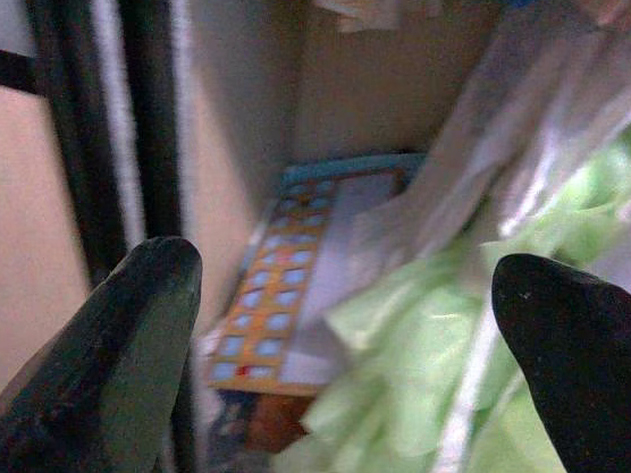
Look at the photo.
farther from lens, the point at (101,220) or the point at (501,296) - the point at (101,220)
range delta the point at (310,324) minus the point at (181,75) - 0.308 m
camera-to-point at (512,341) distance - 0.094 m
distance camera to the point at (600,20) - 0.223 m
